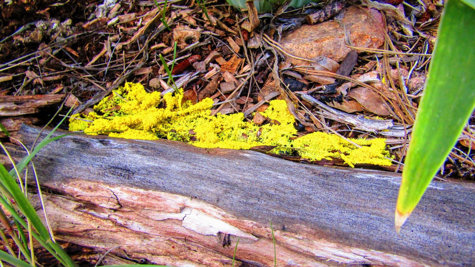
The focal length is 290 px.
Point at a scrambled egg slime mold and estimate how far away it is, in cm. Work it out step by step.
Position in the image: (219, 127)
Edge pixels: (74, 116), (387, 151)
Size in pixels = √((387 − 74)² + (151 − 116)²) = 315 px
Actual size ≈ 30.2 cm
Depth = focal length × actual size ÷ size in pixels = 290 × 30.2 ÷ 315 = 27.8 cm
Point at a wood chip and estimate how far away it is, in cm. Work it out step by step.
Position in the image: (370, 100)
Edge pixels: (351, 89), (390, 113)
Size in pixels = √((390 − 351)² + (113 − 89)²) = 46 px
Actual size ≈ 4.3 cm
Depth = focal length × actual size ÷ size in pixels = 290 × 4.3 ÷ 46 = 27.1 cm
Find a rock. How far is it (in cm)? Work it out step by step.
Position in the image: (335, 36)
Edge pixels: (286, 50), (382, 23)
Size in pixels = √((382 − 286)² + (50 − 23)²) = 100 px
Actual size ≈ 10.2 cm
Depth = focal length × actual size ÷ size in pixels = 290 × 10.2 ÷ 100 = 29.6 cm
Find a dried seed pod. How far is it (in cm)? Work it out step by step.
Position in the image: (185, 64)
Edge pixels: (171, 73), (199, 55)
Size in pixels = √((199 − 171)² + (73 − 55)²) = 33 px
Actual size ≈ 3.7 cm
Depth = focal length × actual size ÷ size in pixels = 290 × 3.7 ÷ 33 = 32.5 cm
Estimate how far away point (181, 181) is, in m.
0.236
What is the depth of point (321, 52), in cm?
30.2
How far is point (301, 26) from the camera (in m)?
0.320
